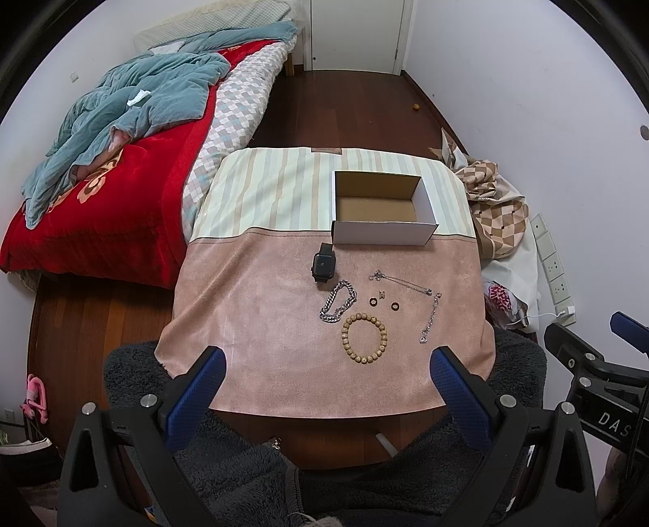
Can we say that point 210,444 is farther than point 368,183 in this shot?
No

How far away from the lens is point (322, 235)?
457 millimetres

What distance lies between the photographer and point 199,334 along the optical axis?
0.372m

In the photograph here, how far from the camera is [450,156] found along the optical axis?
2.973 feet

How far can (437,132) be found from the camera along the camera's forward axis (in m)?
1.368

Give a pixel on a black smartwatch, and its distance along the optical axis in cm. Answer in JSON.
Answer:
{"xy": [323, 266], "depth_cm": 38.1}

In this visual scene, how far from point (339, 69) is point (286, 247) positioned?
7.775 ft

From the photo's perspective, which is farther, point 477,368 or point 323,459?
point 323,459

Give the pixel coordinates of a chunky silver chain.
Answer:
(338, 306)

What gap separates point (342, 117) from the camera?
138.0 centimetres

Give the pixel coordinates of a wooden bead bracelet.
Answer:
(364, 338)

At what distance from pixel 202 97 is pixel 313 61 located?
1.843 meters

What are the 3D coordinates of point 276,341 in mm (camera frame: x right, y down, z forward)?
(-78, 104, 375)

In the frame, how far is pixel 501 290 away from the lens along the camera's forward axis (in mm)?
705

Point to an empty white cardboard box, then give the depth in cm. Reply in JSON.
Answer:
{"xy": [383, 233], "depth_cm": 41.6}

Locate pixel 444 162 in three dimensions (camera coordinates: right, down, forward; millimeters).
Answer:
(520, -494, 925)

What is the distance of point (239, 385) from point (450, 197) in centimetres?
57.5

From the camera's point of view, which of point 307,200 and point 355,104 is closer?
point 307,200

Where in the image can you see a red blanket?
(101, 211)

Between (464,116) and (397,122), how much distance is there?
46.4cm

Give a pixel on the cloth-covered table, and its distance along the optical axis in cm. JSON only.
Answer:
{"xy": [252, 324], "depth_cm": 38.5}

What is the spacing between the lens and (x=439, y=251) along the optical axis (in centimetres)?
44.9

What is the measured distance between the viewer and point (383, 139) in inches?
50.67
